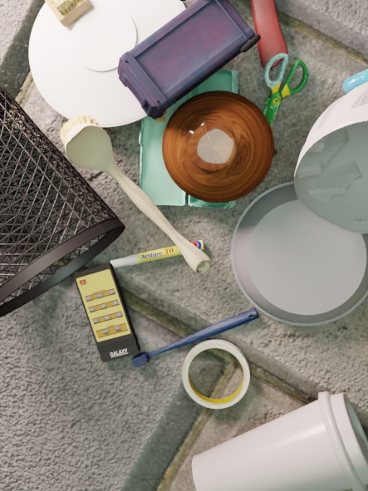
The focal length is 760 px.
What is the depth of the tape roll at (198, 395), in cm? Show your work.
Edges: (216, 339), (216, 409)
Physical size across the view ≈ 9.8 cm
Size in the image = 409 − 339 = 70 px
Depth = focal length × physical size / size in the image = 760 × 9.8 / 70 = 106.4 cm
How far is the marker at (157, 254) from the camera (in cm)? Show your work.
Edges: (111, 264), (204, 244)
Physical size across the view ≈ 13.2 cm
Size in the image = √((204 − 111)² + (264 − 244)²) = 95 px
Depth = focal length × physical size / size in the image = 760 × 13.2 / 95 = 105.6 cm
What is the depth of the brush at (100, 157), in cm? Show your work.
Edges: (64, 123), (209, 268)
Physical size across the view ≈ 27.1 cm
Size in the image = √((209 − 64)² + (268 − 123)²) = 205 px
Depth = focal length × physical size / size in the image = 760 × 27.1 / 205 = 100.5 cm
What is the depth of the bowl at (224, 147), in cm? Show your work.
Edges: (161, 147), (273, 147)
Physical size across the view ≈ 14.3 cm
Size in the image = 273 − 161 = 112 px
Depth = focal length × physical size / size in the image = 760 × 14.3 / 112 = 97.0 cm
